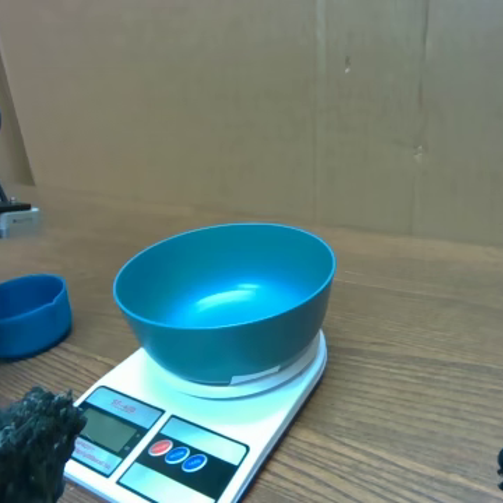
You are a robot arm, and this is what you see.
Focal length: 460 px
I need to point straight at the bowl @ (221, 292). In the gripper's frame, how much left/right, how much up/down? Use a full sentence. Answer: The in-plane displacement from the gripper axis to the bowl @ (221, 292) amounts to 72mm left and 140mm down.
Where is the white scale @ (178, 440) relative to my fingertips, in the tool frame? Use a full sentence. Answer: In the gripper's own frame, the offset from the fingertips to the white scale @ (178, 440) is 80mm left, 170mm down and 149mm forward.
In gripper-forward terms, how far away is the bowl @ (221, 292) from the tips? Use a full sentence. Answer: Only counting the approach direction, the bowl @ (221, 292) is forward of the fingertip plane by 295mm.
